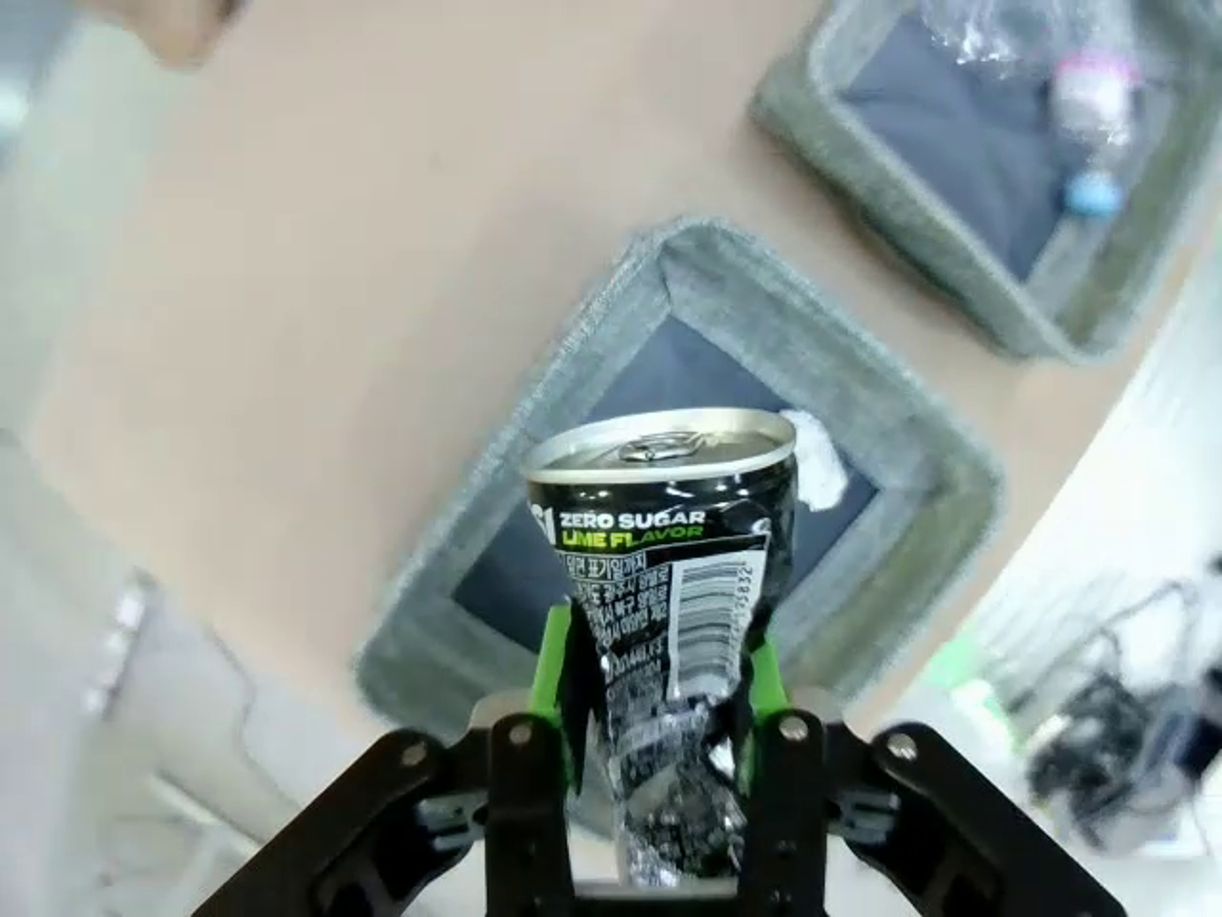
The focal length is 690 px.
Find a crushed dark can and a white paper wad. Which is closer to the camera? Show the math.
Crushed dark can: pixel (667, 633), depth ≈ 11.5 cm
White paper wad: pixel (820, 461), depth ≈ 35.1 cm
Compare the depths: 11.5 < 35.1
Closer to the camera: crushed dark can
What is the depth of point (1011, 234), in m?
0.353
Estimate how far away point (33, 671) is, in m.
1.335
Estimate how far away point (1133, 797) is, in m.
0.646
